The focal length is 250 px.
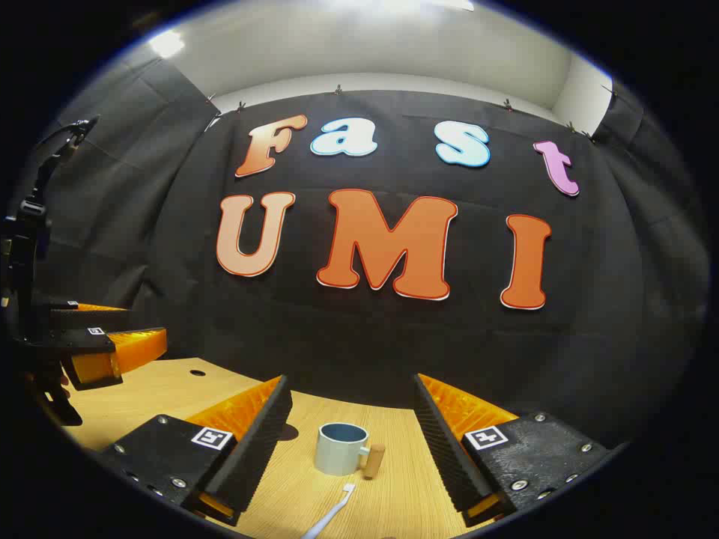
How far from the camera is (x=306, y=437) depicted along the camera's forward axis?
347 mm

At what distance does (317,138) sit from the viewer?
2.395 ft

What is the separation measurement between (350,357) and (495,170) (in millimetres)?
785

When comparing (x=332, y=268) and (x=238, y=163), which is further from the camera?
(x=238, y=163)

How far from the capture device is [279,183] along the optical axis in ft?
2.309

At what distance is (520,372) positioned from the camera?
1.744ft

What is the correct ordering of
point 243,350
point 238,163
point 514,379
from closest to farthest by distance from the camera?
point 514,379 → point 243,350 → point 238,163

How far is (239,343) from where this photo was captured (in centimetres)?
65.8

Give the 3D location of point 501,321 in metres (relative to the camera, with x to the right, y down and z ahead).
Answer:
(0.393, 0.158, 0.567)

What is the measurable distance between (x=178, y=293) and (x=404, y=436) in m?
0.830

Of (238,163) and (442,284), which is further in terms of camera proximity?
(238,163)

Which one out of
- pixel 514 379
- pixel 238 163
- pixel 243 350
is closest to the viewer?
pixel 514 379

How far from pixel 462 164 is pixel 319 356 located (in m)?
0.785

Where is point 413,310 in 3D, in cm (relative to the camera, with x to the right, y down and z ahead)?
(14.1, 11.9, 60.5)

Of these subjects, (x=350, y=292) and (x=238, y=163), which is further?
(x=238, y=163)

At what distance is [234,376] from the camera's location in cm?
60.2

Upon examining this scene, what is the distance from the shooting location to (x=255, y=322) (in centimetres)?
65.7

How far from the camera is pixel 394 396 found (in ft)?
1.910

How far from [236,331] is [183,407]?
36.6cm

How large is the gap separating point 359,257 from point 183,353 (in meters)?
0.728

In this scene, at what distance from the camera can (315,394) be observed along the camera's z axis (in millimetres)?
612

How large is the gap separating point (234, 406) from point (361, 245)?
564 mm

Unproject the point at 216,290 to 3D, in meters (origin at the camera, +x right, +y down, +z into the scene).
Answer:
(-0.473, 0.077, 0.692)
